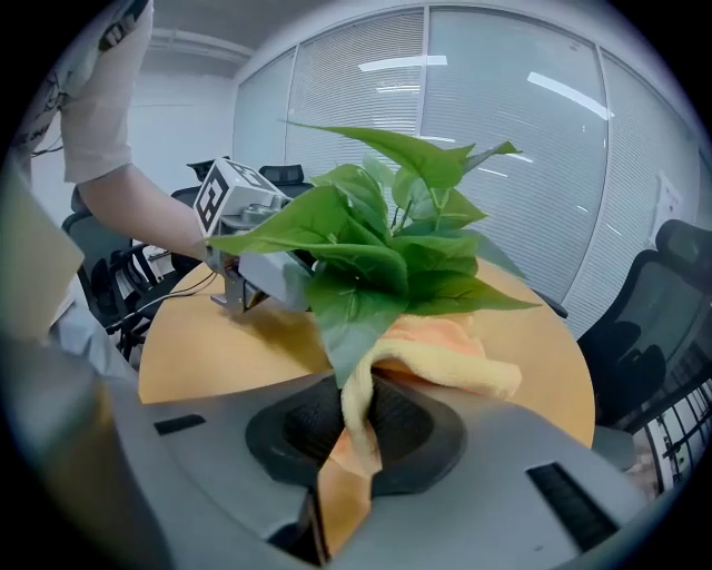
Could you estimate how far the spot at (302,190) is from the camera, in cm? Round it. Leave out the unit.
112
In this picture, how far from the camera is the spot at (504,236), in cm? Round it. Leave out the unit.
73
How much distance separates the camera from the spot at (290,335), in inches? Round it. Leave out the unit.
9
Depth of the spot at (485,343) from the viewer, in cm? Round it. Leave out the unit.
24
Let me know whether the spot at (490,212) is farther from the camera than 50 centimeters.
yep
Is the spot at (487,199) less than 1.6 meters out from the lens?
yep
